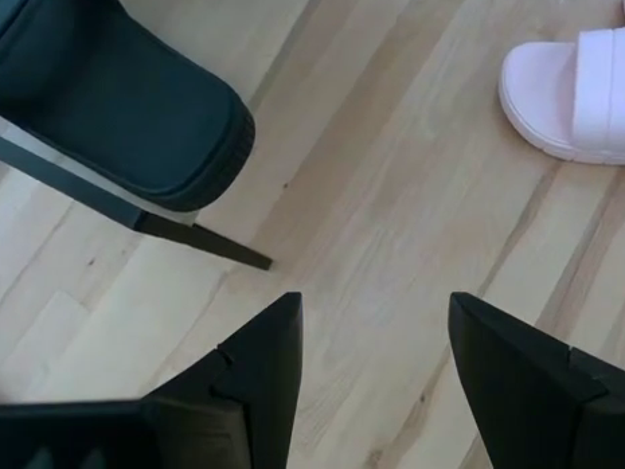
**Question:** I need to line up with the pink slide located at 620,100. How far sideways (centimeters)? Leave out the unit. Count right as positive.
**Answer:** 19.7

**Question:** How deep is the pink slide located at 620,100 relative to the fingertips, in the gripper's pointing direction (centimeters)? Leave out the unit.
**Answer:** 23.2

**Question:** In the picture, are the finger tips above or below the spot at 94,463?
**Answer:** above

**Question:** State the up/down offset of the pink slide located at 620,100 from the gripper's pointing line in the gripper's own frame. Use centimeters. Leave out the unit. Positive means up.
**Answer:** 3.8

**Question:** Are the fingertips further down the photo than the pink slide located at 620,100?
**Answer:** yes

